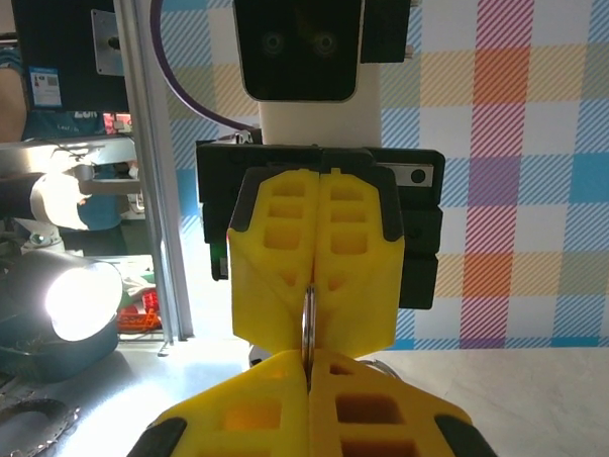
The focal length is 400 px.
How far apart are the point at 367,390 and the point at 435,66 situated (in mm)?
673

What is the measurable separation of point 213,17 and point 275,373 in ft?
2.29

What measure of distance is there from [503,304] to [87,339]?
75.0 cm

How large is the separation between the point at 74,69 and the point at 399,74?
2.083ft

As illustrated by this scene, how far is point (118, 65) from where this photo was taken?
0.83 metres

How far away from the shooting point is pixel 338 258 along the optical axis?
106 mm

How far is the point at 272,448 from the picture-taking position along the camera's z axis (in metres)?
0.06

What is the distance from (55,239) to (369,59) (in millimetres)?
1229

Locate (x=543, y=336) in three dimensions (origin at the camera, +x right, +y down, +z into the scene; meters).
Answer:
(0.462, 0.207, 0.763)

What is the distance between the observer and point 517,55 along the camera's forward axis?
0.63 meters

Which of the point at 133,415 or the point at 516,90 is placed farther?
the point at 516,90

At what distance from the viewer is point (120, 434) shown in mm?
551

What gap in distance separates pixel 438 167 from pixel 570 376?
64.3cm

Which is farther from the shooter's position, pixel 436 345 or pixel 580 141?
pixel 436 345

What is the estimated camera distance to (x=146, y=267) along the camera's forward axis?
110.6 centimetres

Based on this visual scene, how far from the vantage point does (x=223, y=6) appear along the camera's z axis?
0.64 m

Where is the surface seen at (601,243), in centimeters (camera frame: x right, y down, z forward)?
(53.4, 2.6, 71.0)

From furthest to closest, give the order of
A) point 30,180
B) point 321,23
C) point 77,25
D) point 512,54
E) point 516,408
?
point 30,180
point 77,25
point 512,54
point 516,408
point 321,23

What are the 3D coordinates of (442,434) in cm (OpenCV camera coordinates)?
(2.0, 3.0, 5.9)

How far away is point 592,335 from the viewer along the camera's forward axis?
0.76m

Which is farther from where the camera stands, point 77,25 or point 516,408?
point 77,25

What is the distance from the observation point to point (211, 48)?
2.175 feet

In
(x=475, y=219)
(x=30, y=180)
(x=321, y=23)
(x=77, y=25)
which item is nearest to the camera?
(x=321, y=23)
